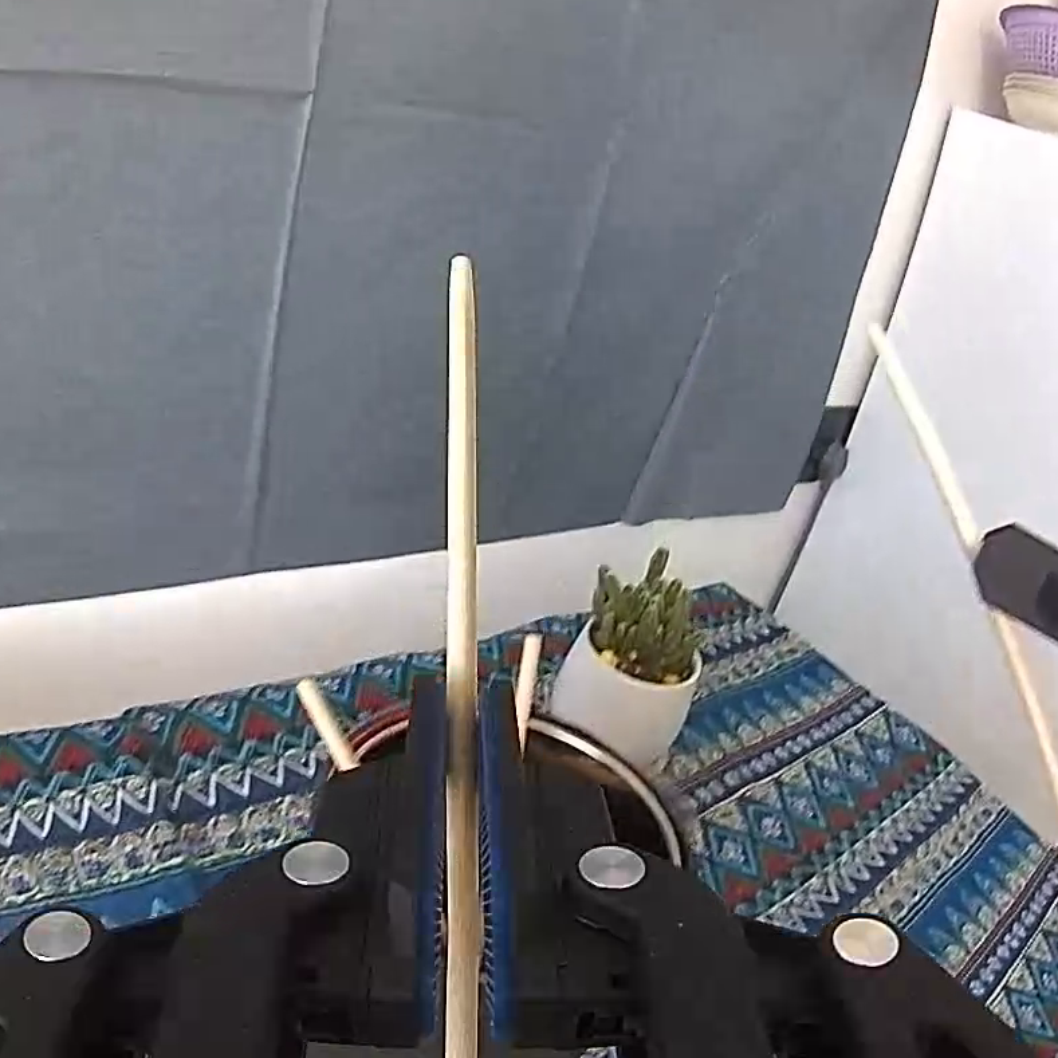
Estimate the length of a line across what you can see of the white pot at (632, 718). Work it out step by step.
Physical size ≈ 7.6 cm
Edges: (564, 661), (684, 721)
Apparent size = √((684 − 564)² + (721 − 661)²) = 134 px
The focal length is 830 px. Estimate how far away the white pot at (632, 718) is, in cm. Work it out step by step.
Depth = focal length × physical size / apparent size = 830 × 7.6 / 134 = 47.1 cm
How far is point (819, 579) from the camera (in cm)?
89.6
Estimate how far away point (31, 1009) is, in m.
0.054
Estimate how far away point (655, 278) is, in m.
0.583
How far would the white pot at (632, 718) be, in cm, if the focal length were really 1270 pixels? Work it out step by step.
Depth = focal length × physical size / apparent size = 1270 × 7.6 / 134 = 72.0 cm
